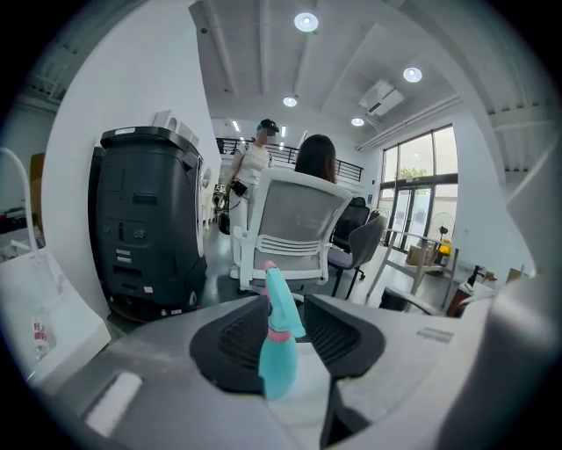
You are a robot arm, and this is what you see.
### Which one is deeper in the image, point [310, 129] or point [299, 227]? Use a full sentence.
In terms of distance to the camera, between point [299, 227] and point [310, 129] the larger belongs to point [310, 129].

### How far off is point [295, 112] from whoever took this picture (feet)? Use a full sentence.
The estimated depth of point [295, 112] from the camera is 13.8 feet.

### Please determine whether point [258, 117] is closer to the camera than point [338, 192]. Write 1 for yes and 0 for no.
0

